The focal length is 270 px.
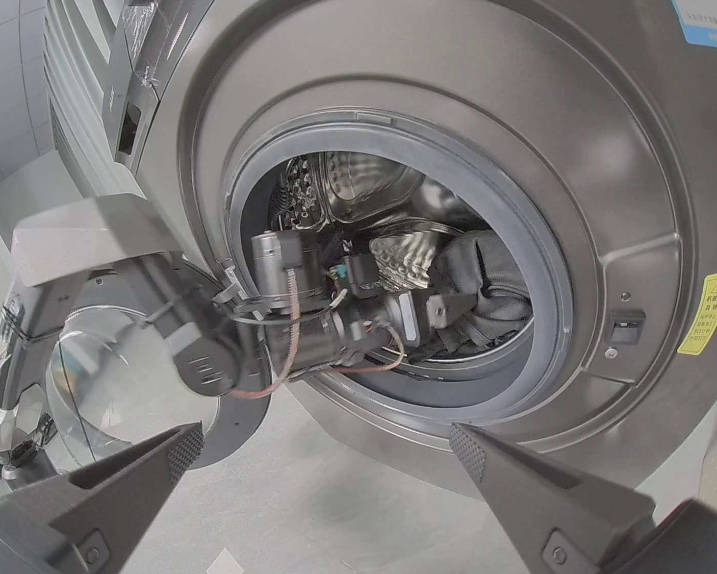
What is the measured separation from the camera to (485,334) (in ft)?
0.921

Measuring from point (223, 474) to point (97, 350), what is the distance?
1.998ft

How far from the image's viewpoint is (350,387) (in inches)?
13.87

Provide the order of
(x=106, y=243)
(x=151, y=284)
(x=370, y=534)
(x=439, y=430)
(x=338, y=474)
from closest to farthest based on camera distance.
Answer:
1. (x=106, y=243)
2. (x=151, y=284)
3. (x=439, y=430)
4. (x=370, y=534)
5. (x=338, y=474)

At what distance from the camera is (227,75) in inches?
5.35

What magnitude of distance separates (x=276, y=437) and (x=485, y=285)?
72.7 cm

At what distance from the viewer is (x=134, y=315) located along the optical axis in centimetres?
27.3

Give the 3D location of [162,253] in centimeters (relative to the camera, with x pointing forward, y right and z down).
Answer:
(18.5, -16.3, -2.9)

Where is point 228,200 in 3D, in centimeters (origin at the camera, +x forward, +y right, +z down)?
(21.6, -11.6, -8.0)

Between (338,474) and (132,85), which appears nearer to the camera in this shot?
(132,85)

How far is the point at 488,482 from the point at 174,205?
0.387 m

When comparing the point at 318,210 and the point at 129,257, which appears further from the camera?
the point at 318,210

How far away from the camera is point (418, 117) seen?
0.115 metres

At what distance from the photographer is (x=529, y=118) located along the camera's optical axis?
92 millimetres

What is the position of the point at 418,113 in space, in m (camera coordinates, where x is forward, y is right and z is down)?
(0.114, 0.031, -0.083)

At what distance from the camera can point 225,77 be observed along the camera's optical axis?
0.137 m

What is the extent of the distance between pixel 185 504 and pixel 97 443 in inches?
18.43

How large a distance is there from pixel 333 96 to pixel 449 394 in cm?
30.4

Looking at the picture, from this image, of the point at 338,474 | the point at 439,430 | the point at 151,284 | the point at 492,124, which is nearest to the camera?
the point at 492,124

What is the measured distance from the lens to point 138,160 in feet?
0.836

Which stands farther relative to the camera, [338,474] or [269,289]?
[338,474]

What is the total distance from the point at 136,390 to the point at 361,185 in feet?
1.757

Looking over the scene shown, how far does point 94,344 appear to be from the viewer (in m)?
0.262
